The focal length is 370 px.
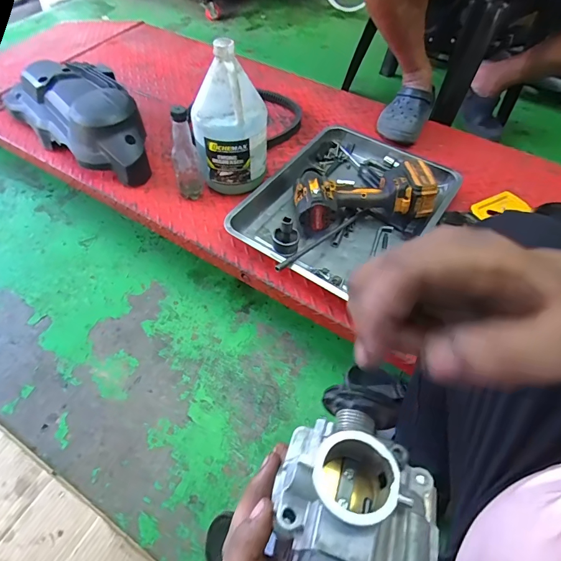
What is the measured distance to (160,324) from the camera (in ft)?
2.689

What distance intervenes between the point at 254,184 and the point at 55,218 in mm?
564

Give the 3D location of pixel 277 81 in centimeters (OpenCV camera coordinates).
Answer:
(-1.1, -60.3, 113.8)

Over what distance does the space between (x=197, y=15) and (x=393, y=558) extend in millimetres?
2057

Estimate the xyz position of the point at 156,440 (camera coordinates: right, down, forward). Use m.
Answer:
(-0.232, 0.299, 0.684)

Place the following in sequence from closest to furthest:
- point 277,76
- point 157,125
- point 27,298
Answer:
point 27,298 < point 157,125 < point 277,76

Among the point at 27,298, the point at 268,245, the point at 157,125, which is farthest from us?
the point at 157,125

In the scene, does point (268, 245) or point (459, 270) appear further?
point (268, 245)

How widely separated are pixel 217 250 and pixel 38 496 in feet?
1.732

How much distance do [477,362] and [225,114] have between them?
2.242ft

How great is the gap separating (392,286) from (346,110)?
104.1 centimetres

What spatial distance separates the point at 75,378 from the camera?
0.740 metres

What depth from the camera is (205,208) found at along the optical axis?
0.819m

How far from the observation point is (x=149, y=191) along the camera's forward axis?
32.86 inches

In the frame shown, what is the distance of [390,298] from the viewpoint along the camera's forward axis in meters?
0.151

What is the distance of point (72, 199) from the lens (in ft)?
3.295

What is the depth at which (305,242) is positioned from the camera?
0.771m

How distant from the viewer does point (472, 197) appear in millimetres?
902

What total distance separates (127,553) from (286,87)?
118.4 cm

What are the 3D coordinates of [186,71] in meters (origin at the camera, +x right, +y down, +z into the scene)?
(-0.295, -0.652, 1.160)

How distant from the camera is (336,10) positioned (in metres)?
1.747

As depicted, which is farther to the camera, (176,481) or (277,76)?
(277,76)
